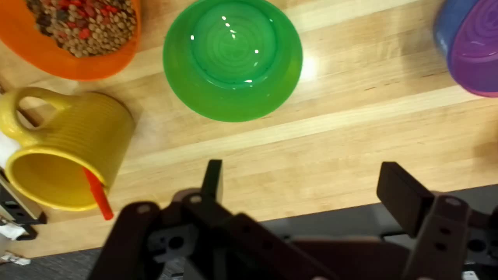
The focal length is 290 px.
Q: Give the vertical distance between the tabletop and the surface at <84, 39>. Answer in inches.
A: 1 inch
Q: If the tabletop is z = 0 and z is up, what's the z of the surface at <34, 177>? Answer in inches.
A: 3 inches
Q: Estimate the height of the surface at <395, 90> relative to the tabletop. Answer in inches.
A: 0 inches
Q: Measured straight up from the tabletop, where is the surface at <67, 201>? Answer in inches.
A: 4 inches
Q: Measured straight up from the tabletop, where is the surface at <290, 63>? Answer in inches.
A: 1 inch
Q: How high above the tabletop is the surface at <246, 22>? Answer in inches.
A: 0 inches
